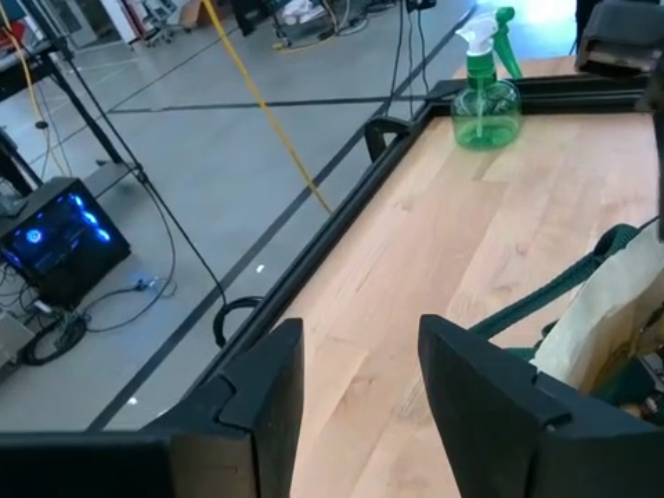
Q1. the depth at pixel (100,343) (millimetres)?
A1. 1944 millimetres.

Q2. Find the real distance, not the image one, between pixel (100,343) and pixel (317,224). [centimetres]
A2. 111.4 centimetres.

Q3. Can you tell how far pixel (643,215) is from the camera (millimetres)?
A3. 440 millimetres.

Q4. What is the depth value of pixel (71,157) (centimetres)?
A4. 351.7 centimetres.

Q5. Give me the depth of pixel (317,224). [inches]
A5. 83.7 inches.

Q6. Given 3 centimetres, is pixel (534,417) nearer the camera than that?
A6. No.

